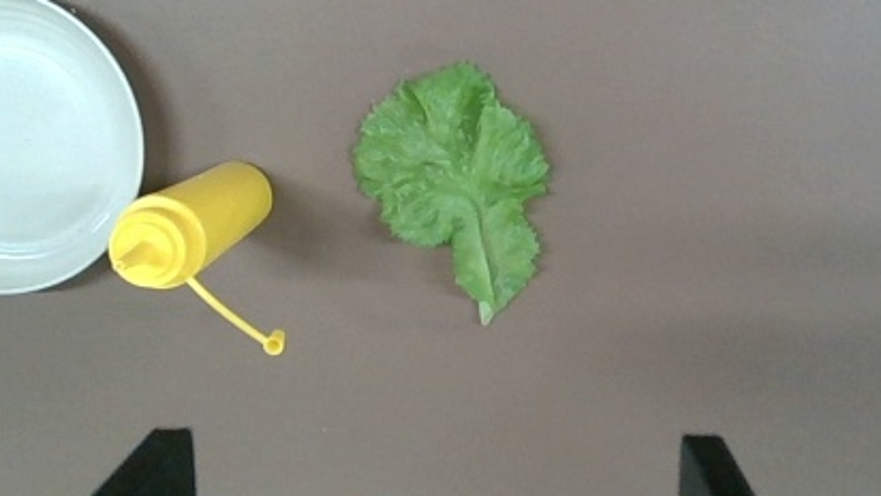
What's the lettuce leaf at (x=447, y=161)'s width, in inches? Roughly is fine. 6 in.
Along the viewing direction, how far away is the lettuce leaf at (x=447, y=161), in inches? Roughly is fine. 21 in.
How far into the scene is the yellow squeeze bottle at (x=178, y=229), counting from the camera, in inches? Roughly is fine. 16 in.
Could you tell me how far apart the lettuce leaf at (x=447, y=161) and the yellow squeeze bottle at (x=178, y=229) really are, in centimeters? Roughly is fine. 18 cm.
